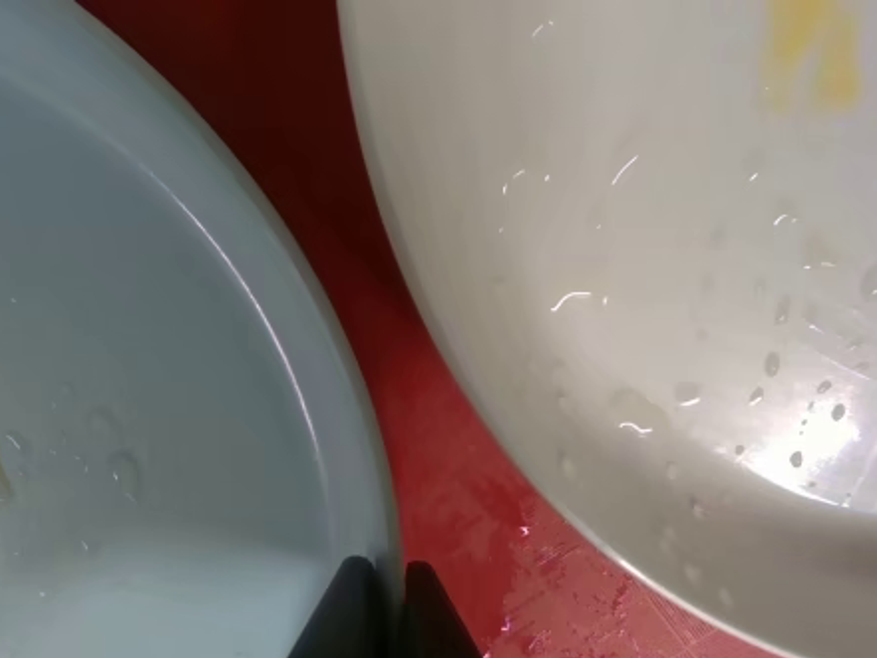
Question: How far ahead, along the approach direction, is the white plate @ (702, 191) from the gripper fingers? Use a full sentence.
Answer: Measured along the approach axis, the fingertips are short of the white plate @ (702, 191) by 17 mm.

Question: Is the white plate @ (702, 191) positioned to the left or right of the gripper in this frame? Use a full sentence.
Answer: To reach the white plate @ (702, 191), the hand has to go right.

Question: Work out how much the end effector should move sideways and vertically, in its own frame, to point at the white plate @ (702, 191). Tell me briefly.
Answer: Move the gripper 43 mm right and 55 mm up.

